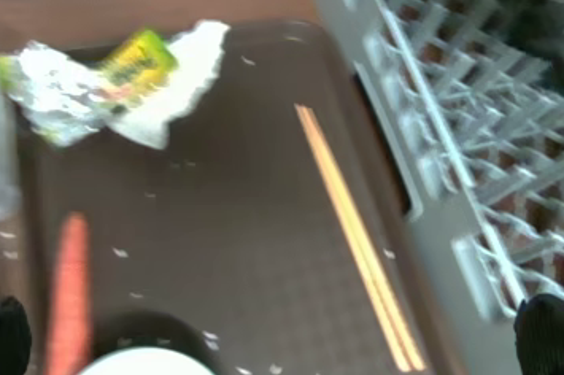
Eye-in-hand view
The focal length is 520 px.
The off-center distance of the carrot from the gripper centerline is 5.5 inches to the left.
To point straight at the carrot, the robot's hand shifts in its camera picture down.
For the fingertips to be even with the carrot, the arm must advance 7.2 inches.
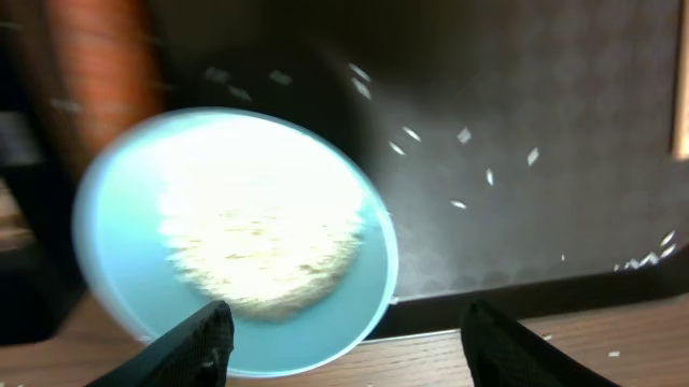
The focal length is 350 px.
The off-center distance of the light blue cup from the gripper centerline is 1.1 inches to the left.
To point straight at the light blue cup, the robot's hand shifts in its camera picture down.
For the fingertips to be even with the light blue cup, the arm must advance 1.8 inches.
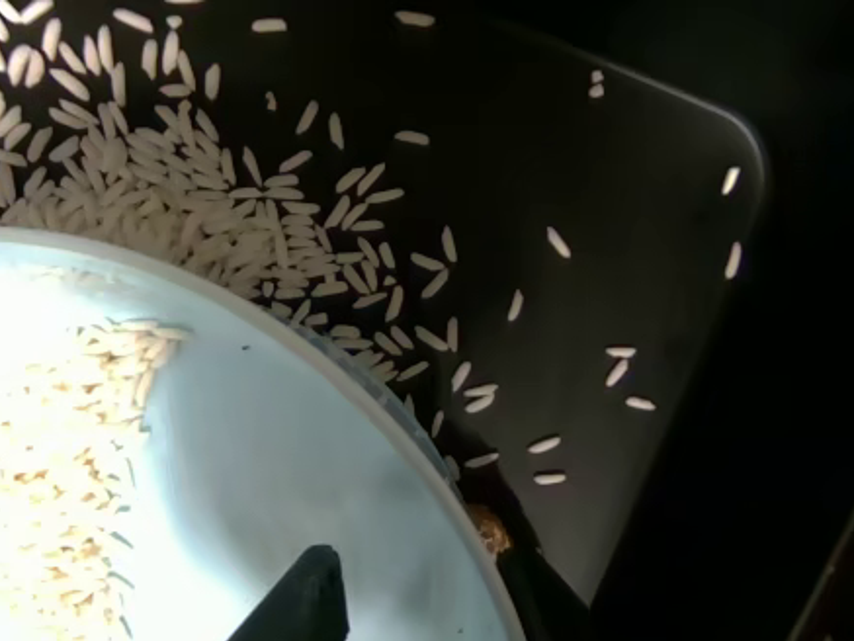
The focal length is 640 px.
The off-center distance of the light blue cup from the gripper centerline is 0.9 inches to the left.
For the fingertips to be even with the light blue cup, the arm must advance 0.9 inches.
